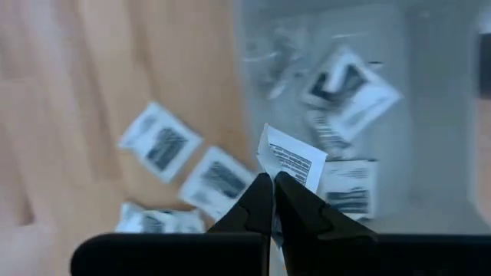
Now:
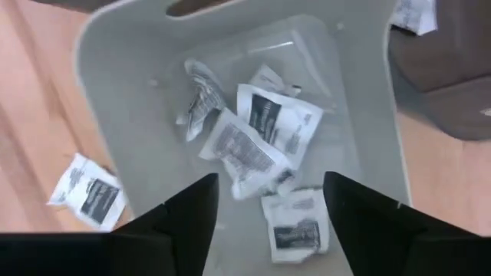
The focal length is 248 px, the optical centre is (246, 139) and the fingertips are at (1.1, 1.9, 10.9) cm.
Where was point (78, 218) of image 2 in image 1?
[140, 163]
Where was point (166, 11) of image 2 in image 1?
out of view
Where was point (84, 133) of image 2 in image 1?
[165, 83]
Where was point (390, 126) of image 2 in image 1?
[466, 104]
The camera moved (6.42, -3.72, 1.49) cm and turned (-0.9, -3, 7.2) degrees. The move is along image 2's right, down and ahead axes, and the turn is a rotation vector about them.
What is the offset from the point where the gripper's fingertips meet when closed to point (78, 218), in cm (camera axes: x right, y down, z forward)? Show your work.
Same point in image 1: (140, 163)
Lens distortion: small
With the camera's turn undone = (140, 163) rotated by (0.9, 3, -7.2) degrees = (159, 171)
Shift in x = 159 - 78 = 81 px
Pixels from centre = 159 - 246 = -87 px
Depth = (focal length · move right - pixels from centre · move ahead) / shift = (248 · 6.42 - (-87) · 1.49) / 81 = (1592.16 - (-129.63)) / 81 = 1721.79 / 81 = 21.3 cm
Right of the camera ≈ -14.7 cm
Down from the camera ≈ 6.9 cm
From the fingertips = (right, down, depth) - fingertips = (-14.7, 6.9, 21.3) - (1.1, 1.9, 10.9) = (-15.8, 5.0, 10.4) cm
Between the fingers? no
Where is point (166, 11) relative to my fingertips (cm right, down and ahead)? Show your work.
Same point in image 1: out of view, so can't triangulate
Depth ≈ 11.6 cm
Right of the camera = (x - centre x) · depth / focal length = (166 - 246) · 11.6 / 248 = -3.7 cm
Down from the camera = (y - centre y) · depth / focal length = (11 - 139) · 11.6 / 248 = -6.0 cm
From the fingertips = (right, down, depth) - fingertips = (-3.7, -6.0, 11.6) - (1.1, 1.9, 10.9) = (-4.8, -7.9, 0.7) cm
Between the fingers? no
